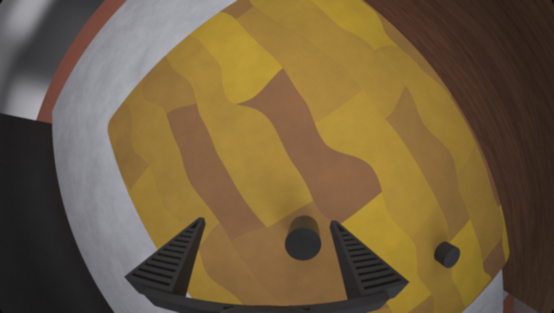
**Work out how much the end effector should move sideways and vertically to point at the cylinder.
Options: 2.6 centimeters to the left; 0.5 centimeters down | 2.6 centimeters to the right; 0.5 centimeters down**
2.6 centimeters to the right; 0.5 centimeters down

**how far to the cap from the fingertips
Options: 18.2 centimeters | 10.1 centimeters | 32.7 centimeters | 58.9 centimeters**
18.2 centimeters

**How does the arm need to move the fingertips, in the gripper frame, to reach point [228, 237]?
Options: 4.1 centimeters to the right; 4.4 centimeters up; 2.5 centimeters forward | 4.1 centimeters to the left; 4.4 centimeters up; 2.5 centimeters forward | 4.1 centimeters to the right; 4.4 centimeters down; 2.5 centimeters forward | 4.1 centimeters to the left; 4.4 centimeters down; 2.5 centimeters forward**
4.1 centimeters to the left; 4.4 centimeters down; 2.5 centimeters forward

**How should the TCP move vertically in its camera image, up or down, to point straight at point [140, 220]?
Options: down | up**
down

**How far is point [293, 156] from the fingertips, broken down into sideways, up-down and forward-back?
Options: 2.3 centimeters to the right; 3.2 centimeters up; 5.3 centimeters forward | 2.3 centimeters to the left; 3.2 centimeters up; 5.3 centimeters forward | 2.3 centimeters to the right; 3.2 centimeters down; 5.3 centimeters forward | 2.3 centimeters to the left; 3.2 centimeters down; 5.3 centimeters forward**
2.3 centimeters to the right; 3.2 centimeters up; 5.3 centimeters forward

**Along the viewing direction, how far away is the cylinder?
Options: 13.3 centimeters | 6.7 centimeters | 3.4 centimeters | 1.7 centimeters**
13.3 centimeters

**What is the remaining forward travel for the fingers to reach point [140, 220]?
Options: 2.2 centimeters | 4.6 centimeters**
4.6 centimeters

